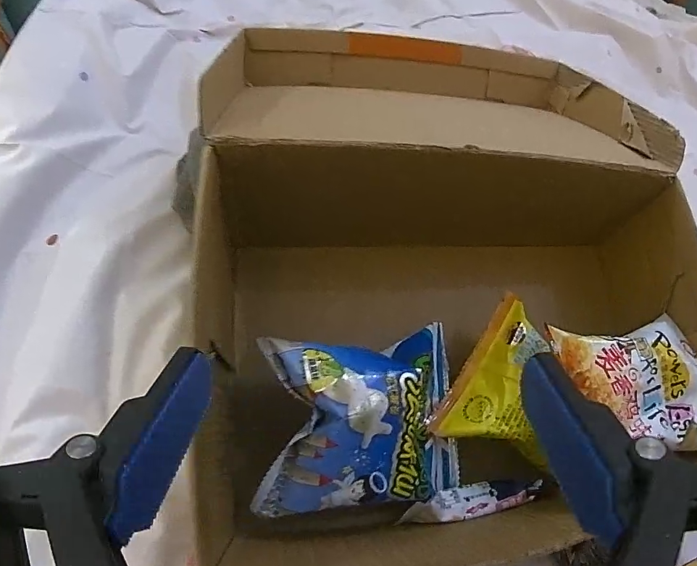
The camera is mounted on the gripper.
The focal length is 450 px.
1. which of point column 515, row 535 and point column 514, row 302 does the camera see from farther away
Point column 514, row 302
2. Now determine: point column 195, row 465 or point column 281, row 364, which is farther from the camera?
Point column 281, row 364
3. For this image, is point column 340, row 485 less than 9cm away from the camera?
No
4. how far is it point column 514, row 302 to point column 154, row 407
About 21.1cm
